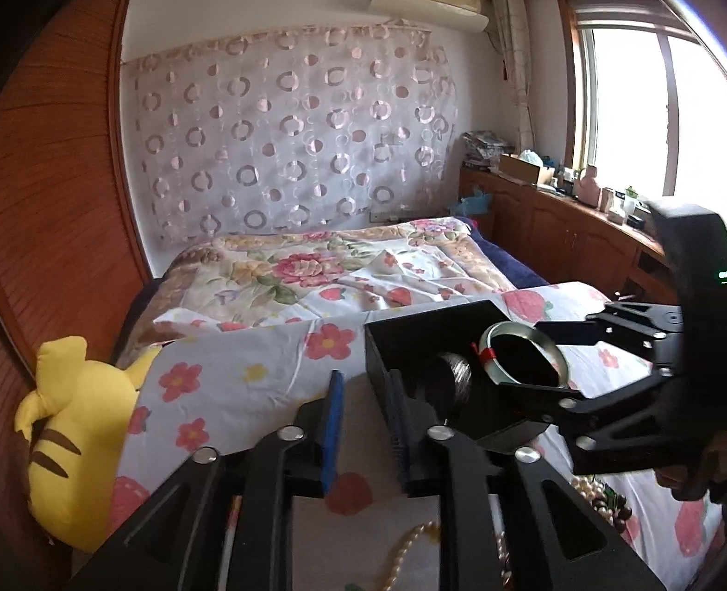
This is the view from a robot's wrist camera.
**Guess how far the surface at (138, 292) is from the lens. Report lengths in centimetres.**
It's roughly 86 cm from the lens.

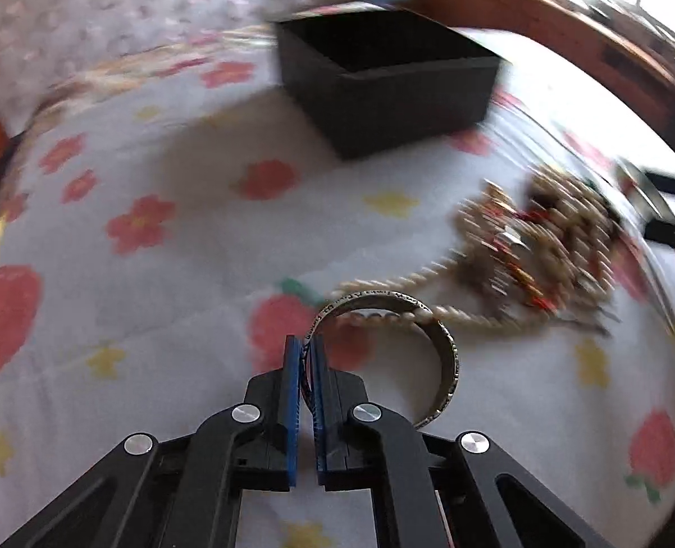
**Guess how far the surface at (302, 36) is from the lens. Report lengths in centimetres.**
It's roughly 22 cm from the lens.

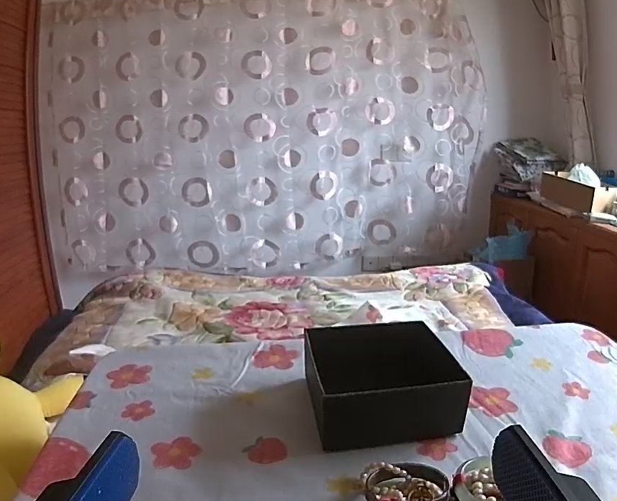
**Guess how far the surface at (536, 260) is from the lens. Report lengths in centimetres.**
It's roughly 193 cm from the lens.

